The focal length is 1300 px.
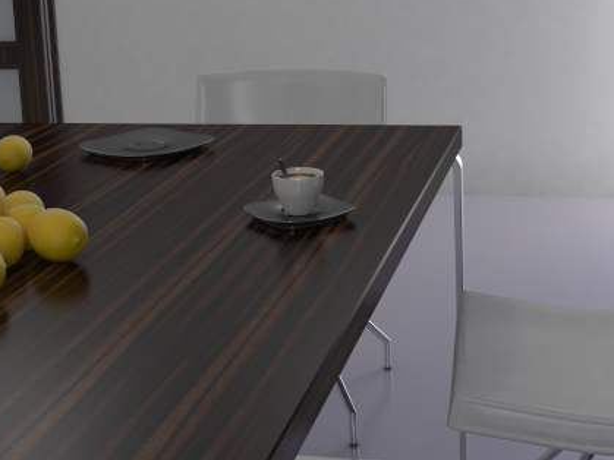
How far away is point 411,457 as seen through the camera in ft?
9.87

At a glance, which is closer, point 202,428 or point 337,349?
point 202,428

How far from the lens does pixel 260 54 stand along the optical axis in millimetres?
5292

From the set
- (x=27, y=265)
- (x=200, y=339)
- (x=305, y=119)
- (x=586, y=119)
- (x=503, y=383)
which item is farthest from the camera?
(x=586, y=119)

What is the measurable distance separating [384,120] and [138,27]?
2330mm

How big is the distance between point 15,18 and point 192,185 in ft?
11.4

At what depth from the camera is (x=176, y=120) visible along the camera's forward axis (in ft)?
17.9

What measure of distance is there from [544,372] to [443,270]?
82.0 inches

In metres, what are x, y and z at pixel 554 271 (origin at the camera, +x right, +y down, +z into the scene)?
(0.81, 0.13, 4.26)

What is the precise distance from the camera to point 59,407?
54.2 inches

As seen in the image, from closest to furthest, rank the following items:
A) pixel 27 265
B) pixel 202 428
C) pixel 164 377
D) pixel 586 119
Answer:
pixel 202 428, pixel 164 377, pixel 27 265, pixel 586 119

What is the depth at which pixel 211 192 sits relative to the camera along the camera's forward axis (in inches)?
88.2

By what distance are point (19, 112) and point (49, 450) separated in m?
4.54

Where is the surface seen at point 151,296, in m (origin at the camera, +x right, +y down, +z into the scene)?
(-0.20, 0.09, 1.71)

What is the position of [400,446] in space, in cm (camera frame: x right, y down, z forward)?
(22, 50, 307)

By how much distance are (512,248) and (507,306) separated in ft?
6.91

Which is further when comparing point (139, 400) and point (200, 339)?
point (200, 339)

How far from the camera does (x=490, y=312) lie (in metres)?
2.43

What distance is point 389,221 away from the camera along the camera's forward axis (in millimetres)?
2012

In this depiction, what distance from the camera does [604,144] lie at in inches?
200

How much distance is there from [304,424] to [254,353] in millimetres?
152

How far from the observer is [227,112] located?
341cm
